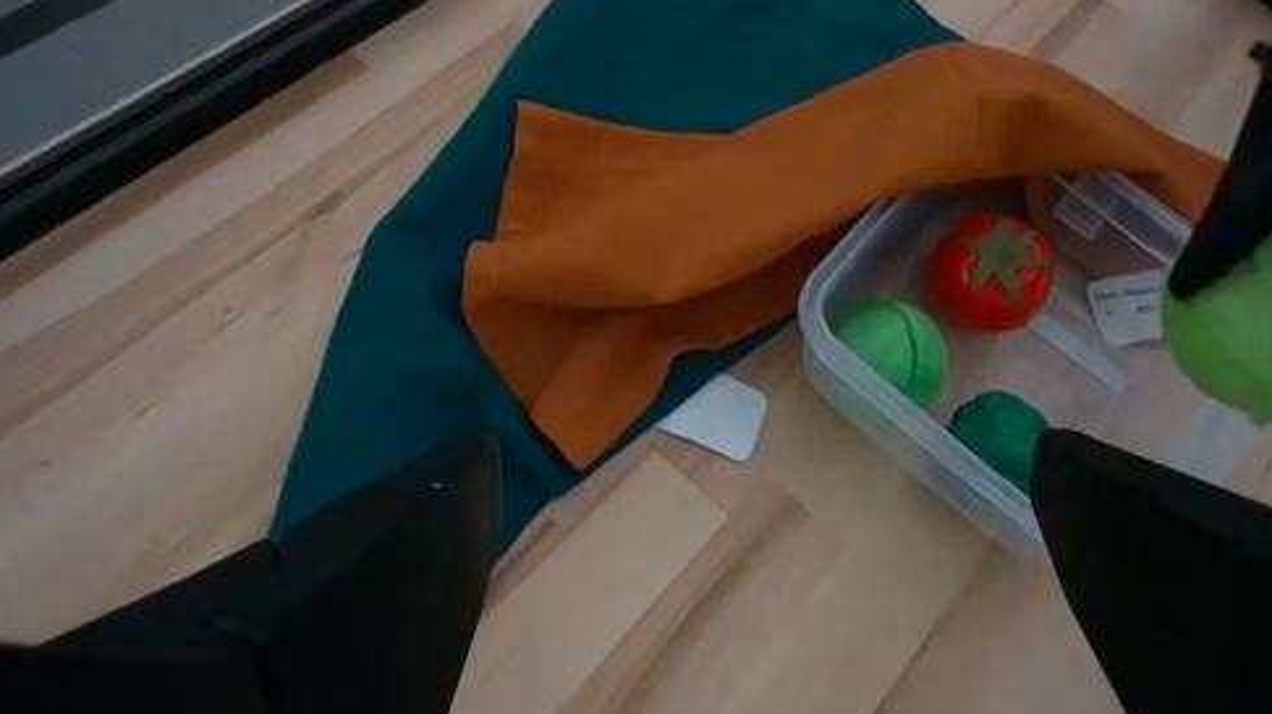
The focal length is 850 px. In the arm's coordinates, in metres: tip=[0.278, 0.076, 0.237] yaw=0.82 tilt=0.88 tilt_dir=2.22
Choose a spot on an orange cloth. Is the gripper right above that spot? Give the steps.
Orange cloth: pixel (715, 218)
Going straight down, the gripper lands at: (592, 692)
Error right in the picture ≈ 0.038 m
Error up in the picture ≈ 0.184 m
Picture right, in the arm's axes = (cos(yaw), sin(yaw)) = (cos(0.82), sin(0.82)) = (0.682, 0.731)
Picture up, in the arm's axes = (-sin(yaw), cos(yaw)) = (-0.731, 0.682)
Move = error right × picture right + error up × picture up = 0.038 × (0.682, 0.731) + 0.184 × (-0.731, 0.682) = (-0.109, 0.153) m
New position = tip + move = (0.278, 0.076) + (-0.109, 0.153) = (0.169, 0.229) m
Length of the move = √((-0.109)² + 0.153²) = 0.188 m
Lined up (within 0.02 m)? 0.188 ≥ 0.02, so no
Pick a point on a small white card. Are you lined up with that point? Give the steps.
Small white card: pixel (715, 417)
Going straight down, the gripper lands at: (592, 692)
Error right in the picture ≈ 0.047 m
Error up in the picture ≈ 0.112 m
Picture right, in the arm's axes = (cos(yaw), sin(yaw)) = (cos(0.82), sin(0.82)) = (0.682, 0.731)
Picture up, in the arm's axes = (-sin(yaw), cos(yaw)) = (-0.731, 0.682)
Move = error right × picture right + error up × picture up = 0.047 × (0.682, 0.731) + 0.112 × (-0.731, 0.682) = (-0.050, 0.111) m
New position = tip + move = (0.278, 0.076) + (-0.050, 0.111) = (0.228, 0.187) m
Length of the move = √((-0.050)² + 0.111²) = 0.122 m
Lined up (within 0.02 m)? 0.122 ≥ 0.02, so no
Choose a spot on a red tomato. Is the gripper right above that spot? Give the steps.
Red tomato: pixel (995, 268)
Going straight down, the gripper lands at: (592, 692)
Error right in the picture ≈ 0.162 m
Error up in the picture ≈ 0.171 m
Picture right, in the arm's axes = (cos(yaw), sin(yaw)) = (cos(0.82), sin(0.82)) = (0.682, 0.731)
Picture up, in the arm's axes = (-sin(yaw), cos(yaw)) = (-0.731, 0.682)
Move = error right × picture right + error up × picture up = 0.162 × (0.682, 0.731) + 0.171 × (-0.731, 0.682) = (-0.015, 0.235) m
New position = tip + move = (0.278, 0.076) + (-0.015, 0.235) = (0.263, 0.311) m
Length of the move = √((-0.015)² + 0.235²) = 0.235 m
Lined up (within 0.02 m)? 0.235 ≥ 0.02, so no
